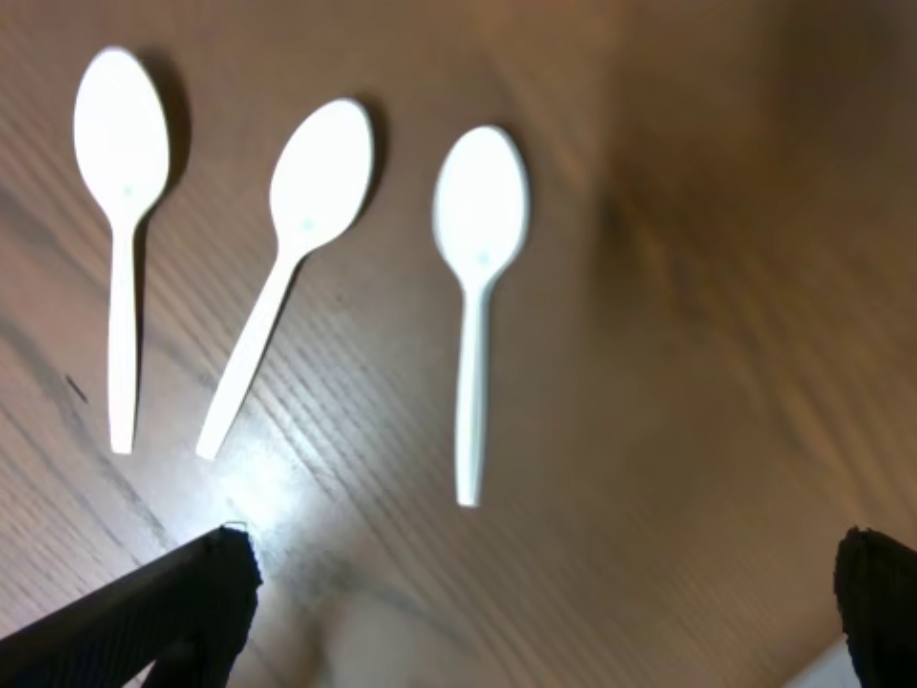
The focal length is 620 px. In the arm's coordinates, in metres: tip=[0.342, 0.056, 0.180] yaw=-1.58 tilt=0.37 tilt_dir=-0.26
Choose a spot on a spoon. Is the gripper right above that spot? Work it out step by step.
Spoon: at (319, 178)
Going straight down, the gripper lands at: (498, 377)
Gap right in the image ≈ -0.077 m
Gap up in the image ≈ 0.087 m
Image right, in the arm's axes = (cos(yaw), sin(yaw)) = (cos(-1.58), sin(-1.58)) = (-0.009, -1.000)
Image up, in the arm's axes = (-sin(yaw), cos(yaw)) = (1.000, -0.009)
Move = gap right × image right + gap up × image up = -0.077 × (-0.009, -1.000) + 0.087 × (1.000, -0.009) = (0.088, 0.076) m
New position = tip + move = (0.342, 0.056) + (0.088, 0.076) = (0.430, 0.132) m
Length of the move = √(0.088² + 0.076²) = 0.116 m
Lined up (within 0.02 m)? 0.116 ≥ 0.02, so no
